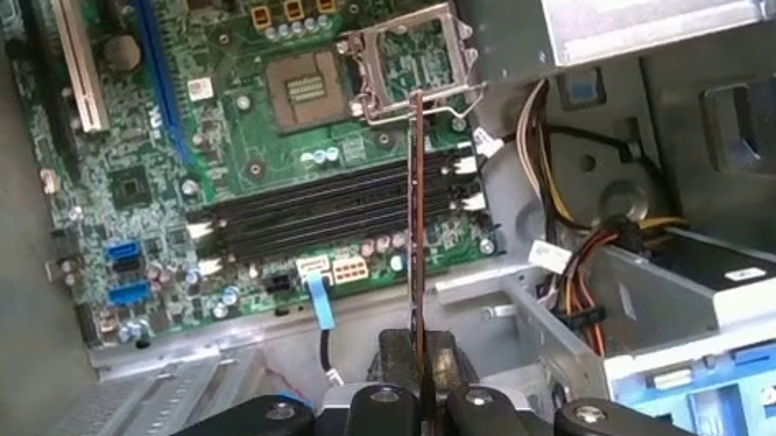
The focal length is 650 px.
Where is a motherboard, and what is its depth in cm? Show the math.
Location: (217, 60)
Opposite edges: (33, 143), (473, 51)
Apparent span = √((473 − 33)² + (143 − 51)²) = 450 px
Real span ≈ 25.1 cm
Depth = focal length × real span / apparent span = 650 × 25.1 / 450 = 36.3 cm
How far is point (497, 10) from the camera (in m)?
0.289
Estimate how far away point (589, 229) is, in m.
0.361
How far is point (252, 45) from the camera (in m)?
0.366
